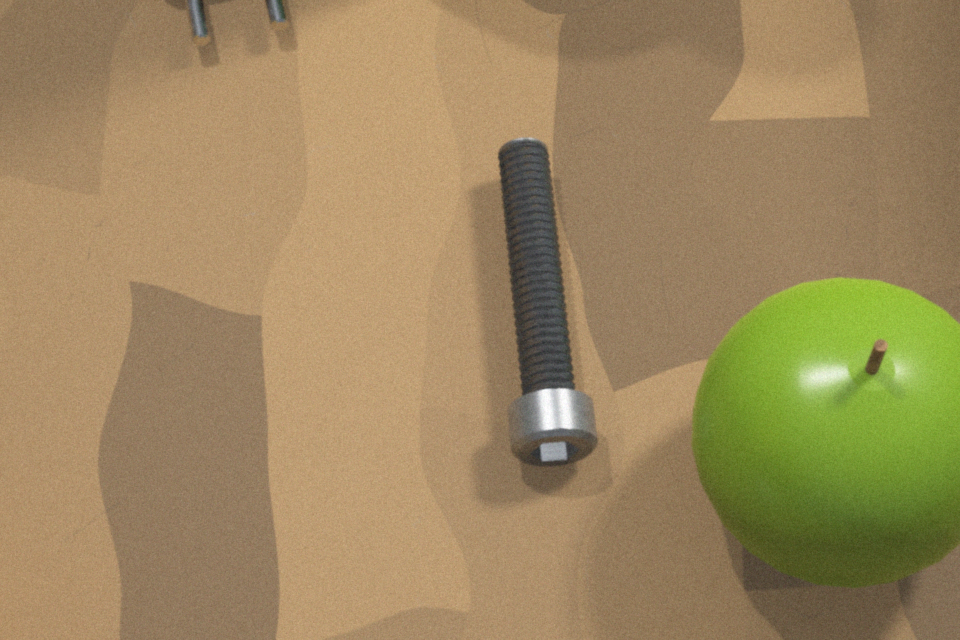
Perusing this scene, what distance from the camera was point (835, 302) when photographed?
371mm

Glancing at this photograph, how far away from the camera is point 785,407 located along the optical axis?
1.184ft

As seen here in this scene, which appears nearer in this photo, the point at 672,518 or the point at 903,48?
the point at 672,518

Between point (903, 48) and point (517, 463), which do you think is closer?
point (517, 463)

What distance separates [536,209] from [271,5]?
0.087 m

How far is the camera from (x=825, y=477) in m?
0.357

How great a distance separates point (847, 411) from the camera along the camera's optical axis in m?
0.357

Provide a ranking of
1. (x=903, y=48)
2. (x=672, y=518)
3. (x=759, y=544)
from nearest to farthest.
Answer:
(x=759, y=544), (x=672, y=518), (x=903, y=48)

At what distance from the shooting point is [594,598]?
400mm

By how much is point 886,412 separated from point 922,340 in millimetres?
18

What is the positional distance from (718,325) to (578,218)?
42 millimetres

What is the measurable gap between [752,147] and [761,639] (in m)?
0.120

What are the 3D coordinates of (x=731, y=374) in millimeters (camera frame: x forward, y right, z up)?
(372, 49, -11)

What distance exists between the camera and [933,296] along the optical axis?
43.2cm

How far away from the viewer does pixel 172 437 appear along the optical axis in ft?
1.371

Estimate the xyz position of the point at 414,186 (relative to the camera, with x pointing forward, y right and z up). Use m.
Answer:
(0.447, -0.015, 0.031)

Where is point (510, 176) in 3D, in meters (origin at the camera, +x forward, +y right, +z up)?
(0.432, 0.007, 0.032)

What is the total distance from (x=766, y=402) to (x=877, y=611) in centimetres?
6.4

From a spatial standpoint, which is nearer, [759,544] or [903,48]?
[759,544]

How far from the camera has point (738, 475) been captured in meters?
0.368

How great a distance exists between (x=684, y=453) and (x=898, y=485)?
0.068 m

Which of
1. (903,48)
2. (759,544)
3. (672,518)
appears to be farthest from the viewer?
(903,48)

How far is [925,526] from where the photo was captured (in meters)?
0.362
